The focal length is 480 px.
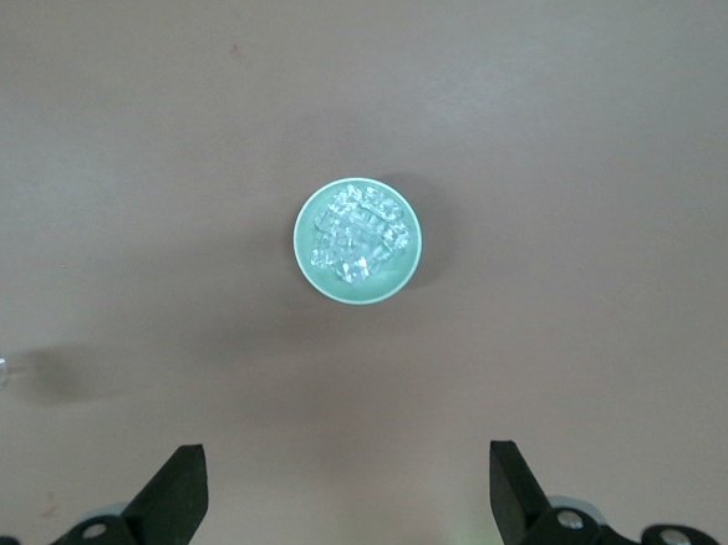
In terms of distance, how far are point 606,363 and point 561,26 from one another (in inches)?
14.95

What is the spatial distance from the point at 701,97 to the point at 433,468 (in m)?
0.53

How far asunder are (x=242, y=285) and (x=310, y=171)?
0.527 feet

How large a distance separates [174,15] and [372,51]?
0.21 metres

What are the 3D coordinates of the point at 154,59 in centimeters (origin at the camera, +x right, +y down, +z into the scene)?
(-22.7, -23.2, 52.9)

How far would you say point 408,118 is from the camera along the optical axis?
51.9cm

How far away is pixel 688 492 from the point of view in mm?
594

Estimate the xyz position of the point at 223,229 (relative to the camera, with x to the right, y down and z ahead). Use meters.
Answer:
(-0.164, -0.050, 0.569)

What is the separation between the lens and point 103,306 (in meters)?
0.61

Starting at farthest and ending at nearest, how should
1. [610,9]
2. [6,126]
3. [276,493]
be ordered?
[276,493] → [6,126] → [610,9]

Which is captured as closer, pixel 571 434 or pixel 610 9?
pixel 610 9

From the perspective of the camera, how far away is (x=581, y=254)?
53.5cm

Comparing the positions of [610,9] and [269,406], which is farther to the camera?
[269,406]

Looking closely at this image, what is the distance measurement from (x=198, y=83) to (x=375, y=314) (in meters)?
0.33

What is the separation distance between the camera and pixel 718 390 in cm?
55.7

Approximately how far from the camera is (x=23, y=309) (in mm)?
619

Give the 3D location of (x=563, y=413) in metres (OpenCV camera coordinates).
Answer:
(0.246, 0.175, 0.583)

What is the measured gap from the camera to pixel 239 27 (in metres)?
0.51

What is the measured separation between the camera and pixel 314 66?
515 millimetres

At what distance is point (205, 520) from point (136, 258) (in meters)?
0.38

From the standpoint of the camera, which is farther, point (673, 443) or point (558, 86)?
point (673, 443)

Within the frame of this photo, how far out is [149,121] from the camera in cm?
54.6

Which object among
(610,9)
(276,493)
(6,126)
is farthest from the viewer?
(276,493)
